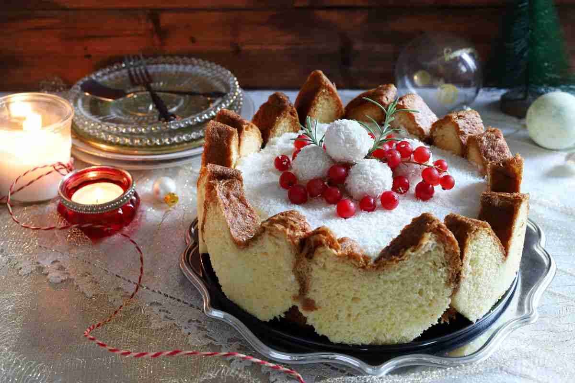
3D dist the red glass votive holder @ (99, 210) to the silver serving platter @ (476, 352)	362 millimetres
depth margin the clear glass bauble @ (440, 72) over the golden cake crust @ (345, 248)	351 millimetres
estimated 3D distance, the clear glass bauble @ (440, 72) to the golden cake crust @ (345, 248)	415 millimetres
3D distance between the silver rimmed plate @ (398, 355) and the clear glass plate @ (141, 108)	473 millimetres
lens-to-silver rimmed plate @ (398, 355) distance	687 millimetres
distance camera to the red glass votive holder @ (99, 210)	831 millimetres
depth of the clear glass plate @ (141, 108)	1024 millimetres
Euclidean the point at (498, 207)–the point at (519, 52)	394 millimetres
